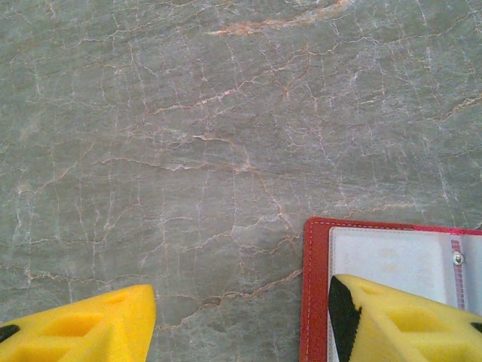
| the red bi-fold card holder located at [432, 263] lateral position vs fingertips | 105 millimetres to the right. |
| forward gap from the gripper tips along the tool axis to the red bi-fold card holder | 57 millimetres. |
